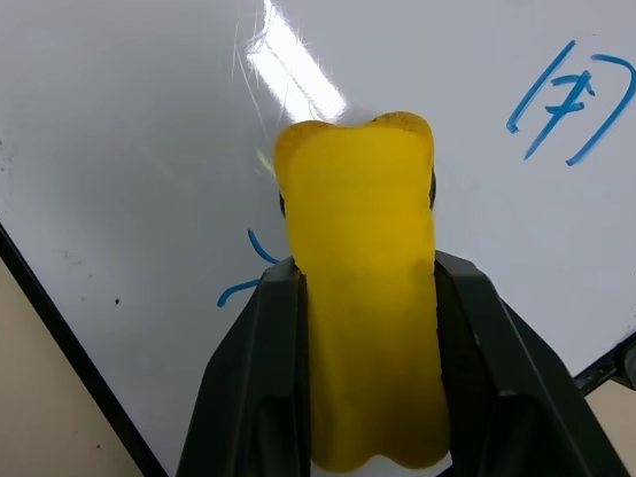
point (471, 352) range from camera - 6.9 cm.
deeper object, point (246, 384) vs point (21, 115) - Point (21, 115).
less depth (point (318, 21) vs point (466, 356)) - Point (466, 356).
point (362, 376) depth (from camera) - 8.2 cm.
point (343, 294) depth (from camera) - 8.1 cm.
Euclidean point (362, 376)–point (318, 21) - 9.6 cm.
